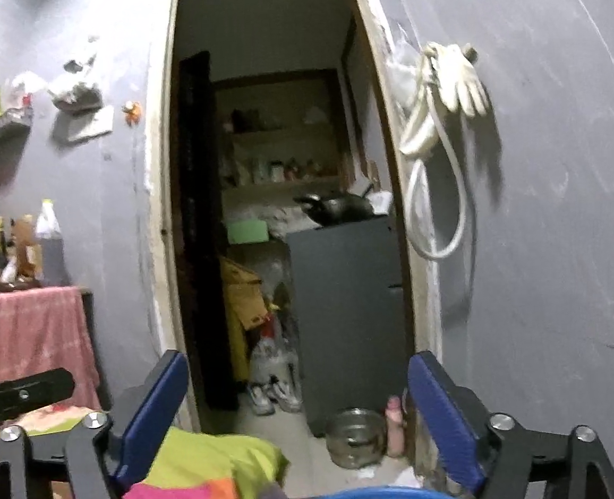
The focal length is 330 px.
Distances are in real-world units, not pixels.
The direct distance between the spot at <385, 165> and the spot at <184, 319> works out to 1179 millimetres.
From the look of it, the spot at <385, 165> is 1549 millimetres from the camera.
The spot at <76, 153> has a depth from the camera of 793 millimetres.
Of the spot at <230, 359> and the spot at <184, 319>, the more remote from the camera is the spot at <230, 359>.
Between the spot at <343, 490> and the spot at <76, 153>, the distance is 1346 millimetres.
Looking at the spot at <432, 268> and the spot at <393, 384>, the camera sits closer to the spot at <432, 268>.
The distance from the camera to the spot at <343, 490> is 820 millimetres.
